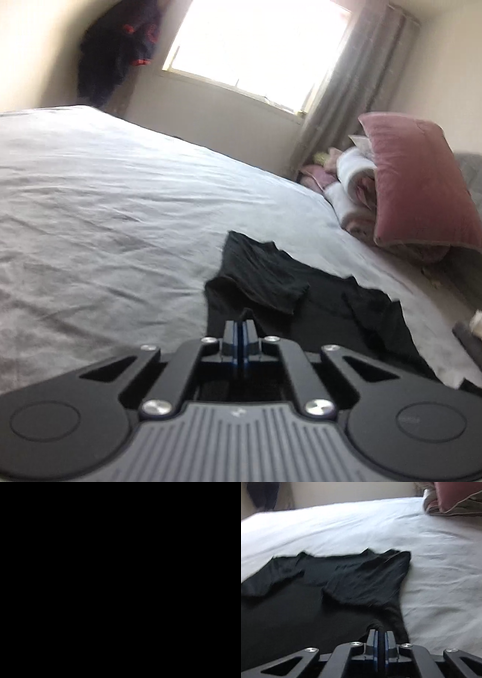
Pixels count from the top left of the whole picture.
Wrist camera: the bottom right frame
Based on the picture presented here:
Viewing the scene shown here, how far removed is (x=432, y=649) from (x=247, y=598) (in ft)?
1.092

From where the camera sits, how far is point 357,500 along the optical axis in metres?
2.379

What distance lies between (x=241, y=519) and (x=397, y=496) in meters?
1.888

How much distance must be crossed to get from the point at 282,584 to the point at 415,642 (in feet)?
0.915

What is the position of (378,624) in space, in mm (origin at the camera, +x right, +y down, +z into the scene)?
(20, 54, 247)

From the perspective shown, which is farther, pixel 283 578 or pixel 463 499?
pixel 463 499

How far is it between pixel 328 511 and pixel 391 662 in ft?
3.955

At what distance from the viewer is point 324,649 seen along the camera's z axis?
222 millimetres

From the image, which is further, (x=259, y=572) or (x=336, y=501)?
(x=336, y=501)

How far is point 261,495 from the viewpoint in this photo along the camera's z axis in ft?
6.879

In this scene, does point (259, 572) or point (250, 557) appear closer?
point (259, 572)

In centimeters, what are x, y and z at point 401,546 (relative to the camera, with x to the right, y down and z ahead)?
(9.5, -8.1, 47.9)

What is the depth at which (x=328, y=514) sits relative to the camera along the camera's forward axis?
1.082 metres

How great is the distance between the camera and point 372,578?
13.59 inches

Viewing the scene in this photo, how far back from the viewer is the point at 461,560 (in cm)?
36.8

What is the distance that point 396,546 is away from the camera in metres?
0.485

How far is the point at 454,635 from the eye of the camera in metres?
0.211
